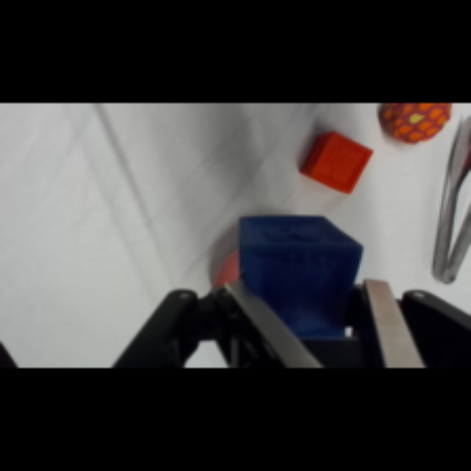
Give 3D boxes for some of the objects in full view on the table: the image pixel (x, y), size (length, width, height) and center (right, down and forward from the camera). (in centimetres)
1. red cube: [335, 160], [6.2, 5.8, 5.0], [12.2, -9.2, 32.4] cm

